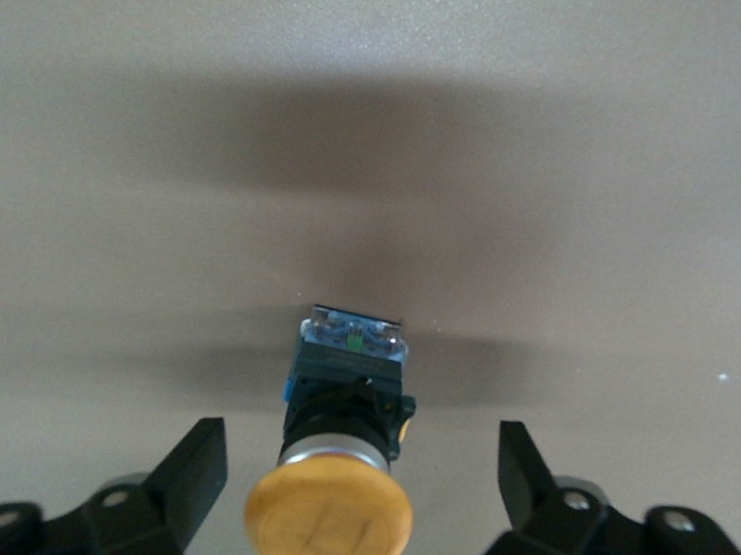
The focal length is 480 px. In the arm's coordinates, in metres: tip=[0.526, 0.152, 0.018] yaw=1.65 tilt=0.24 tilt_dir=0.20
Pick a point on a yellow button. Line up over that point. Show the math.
Yellow button: at (332, 511)
Where the gripper would land: (368, 393)
Gap right in the image ≈ -0.006 m
Gap up in the image ≈ 0.026 m, ignoring height (the point only appears below the landing spot because of the viewpoint)
Image right, in the arm's axes = (cos(yaw), sin(yaw)) = (cos(1.65), sin(1.65)) = (-0.079, 0.997)
Image up, in the arm's axes = (-sin(yaw), cos(yaw)) = (-0.997, -0.079)
Move = gap right × image right + gap up × image up = -0.006 × (-0.079, 0.997) + 0.026 × (-0.997, -0.079) = (-0.025, -0.008) m
Target = tip + move = (0.526, 0.152) + (-0.025, -0.008) = (0.501, 0.144) m
Length of the move = √((-0.025)² + (-0.008)²) = 0.026 m
Lined up already (within 0.02 m)? 0.026 ≥ 0.02, so no
